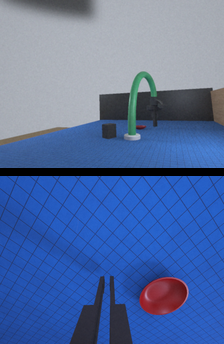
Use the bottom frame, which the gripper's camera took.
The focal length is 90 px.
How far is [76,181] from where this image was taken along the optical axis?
12.2cm

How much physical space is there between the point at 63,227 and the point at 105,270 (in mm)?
106

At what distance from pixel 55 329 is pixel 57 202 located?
30.0cm

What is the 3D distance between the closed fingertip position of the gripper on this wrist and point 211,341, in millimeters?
381

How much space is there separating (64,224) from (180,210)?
0.187m

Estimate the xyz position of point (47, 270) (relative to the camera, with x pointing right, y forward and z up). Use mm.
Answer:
(-127, 171, -20)

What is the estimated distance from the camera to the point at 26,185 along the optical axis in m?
0.123

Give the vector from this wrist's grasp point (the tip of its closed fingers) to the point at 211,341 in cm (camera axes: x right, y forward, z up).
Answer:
(30.9, 9.7, -20.7)

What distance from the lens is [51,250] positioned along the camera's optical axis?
157mm

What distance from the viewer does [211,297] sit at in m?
0.200

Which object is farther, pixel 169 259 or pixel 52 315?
pixel 52 315

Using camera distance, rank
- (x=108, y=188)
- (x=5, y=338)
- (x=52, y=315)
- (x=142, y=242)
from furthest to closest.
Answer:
(x=5, y=338) > (x=52, y=315) > (x=142, y=242) > (x=108, y=188)

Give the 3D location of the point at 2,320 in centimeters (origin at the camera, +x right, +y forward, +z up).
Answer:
(-27.8, 22.0, -15.4)

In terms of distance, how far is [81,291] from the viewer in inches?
7.49

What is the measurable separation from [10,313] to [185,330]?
45.7 cm

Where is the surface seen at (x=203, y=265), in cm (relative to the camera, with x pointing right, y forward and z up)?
(18.0, 17.0, -1.0)

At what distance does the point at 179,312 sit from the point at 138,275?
0.507ft

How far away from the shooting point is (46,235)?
14.7 cm

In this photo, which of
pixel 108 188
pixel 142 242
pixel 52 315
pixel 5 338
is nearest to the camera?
pixel 108 188

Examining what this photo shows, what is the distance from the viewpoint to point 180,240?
0.153 metres

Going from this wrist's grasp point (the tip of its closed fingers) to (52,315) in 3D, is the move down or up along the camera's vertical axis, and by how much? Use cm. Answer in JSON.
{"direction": "down", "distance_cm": 10.0}

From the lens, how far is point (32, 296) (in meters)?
0.193

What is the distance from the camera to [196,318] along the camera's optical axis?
0.224 metres

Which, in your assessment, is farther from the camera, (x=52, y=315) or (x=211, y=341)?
(x=211, y=341)

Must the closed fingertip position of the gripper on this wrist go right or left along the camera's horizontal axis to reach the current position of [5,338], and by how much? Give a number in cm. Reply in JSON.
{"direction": "left", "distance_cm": 29.4}

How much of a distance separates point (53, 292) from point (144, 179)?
0.865 feet

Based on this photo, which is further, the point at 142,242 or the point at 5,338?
the point at 5,338
